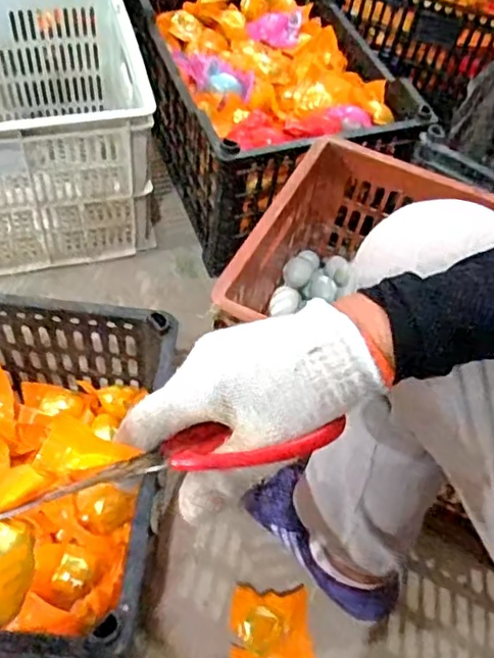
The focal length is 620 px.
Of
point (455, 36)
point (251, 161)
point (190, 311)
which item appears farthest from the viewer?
point (455, 36)

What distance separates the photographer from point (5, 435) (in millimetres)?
673

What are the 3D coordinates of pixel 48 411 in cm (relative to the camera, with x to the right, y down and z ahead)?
(-22.7, 9.3, 68.9)

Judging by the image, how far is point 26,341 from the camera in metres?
0.645

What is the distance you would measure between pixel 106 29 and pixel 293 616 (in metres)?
0.874

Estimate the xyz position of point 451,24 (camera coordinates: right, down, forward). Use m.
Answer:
(0.332, -0.499, 1.019)

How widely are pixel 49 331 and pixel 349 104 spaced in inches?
21.49

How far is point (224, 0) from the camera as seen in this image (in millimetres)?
1008

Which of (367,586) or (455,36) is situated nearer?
(367,586)

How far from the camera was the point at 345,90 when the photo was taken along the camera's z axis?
89.8 centimetres

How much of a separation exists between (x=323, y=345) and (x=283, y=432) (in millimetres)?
49

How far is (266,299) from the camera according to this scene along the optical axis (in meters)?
0.809

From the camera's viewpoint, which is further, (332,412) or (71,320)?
(71,320)

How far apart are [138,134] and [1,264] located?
0.970ft

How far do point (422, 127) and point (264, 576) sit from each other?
1.956 feet

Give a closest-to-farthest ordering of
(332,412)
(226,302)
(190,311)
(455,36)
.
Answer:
(332,412) < (226,302) < (190,311) < (455,36)

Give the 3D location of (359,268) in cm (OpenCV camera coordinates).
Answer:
(7.5, -4.1, 41.8)

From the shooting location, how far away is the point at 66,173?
2.644ft

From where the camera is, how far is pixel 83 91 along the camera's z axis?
1.023 metres

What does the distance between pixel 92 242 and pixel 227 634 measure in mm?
573

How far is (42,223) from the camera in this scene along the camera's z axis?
861 millimetres

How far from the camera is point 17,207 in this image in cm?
82.4

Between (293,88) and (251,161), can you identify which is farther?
(293,88)
